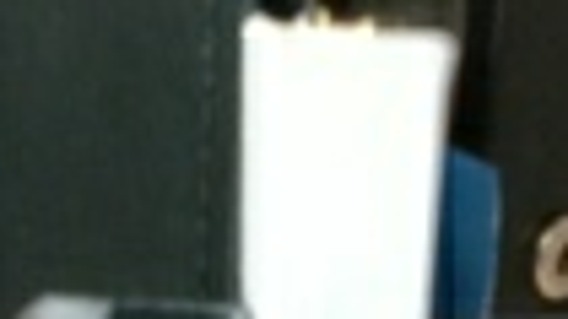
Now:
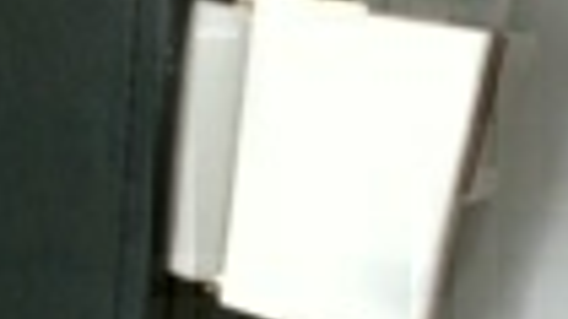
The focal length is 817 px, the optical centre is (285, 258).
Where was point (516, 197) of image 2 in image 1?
out of view
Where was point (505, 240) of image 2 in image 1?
out of view
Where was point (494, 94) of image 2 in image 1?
out of view
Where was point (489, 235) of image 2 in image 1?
out of view
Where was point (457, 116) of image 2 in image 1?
out of view
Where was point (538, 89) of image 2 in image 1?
out of view
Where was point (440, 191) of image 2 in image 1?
out of view
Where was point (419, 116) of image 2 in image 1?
out of view
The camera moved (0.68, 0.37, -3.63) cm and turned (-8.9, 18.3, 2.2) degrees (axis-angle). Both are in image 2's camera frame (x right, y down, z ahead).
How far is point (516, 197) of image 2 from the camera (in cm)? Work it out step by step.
Same point in image 1: out of view, so can't triangulate
Estimated depth ≈ 20.9 cm
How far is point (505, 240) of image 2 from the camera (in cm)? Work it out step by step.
Same point in image 1: out of view, so can't triangulate
Estimated depth ≈ 21.4 cm
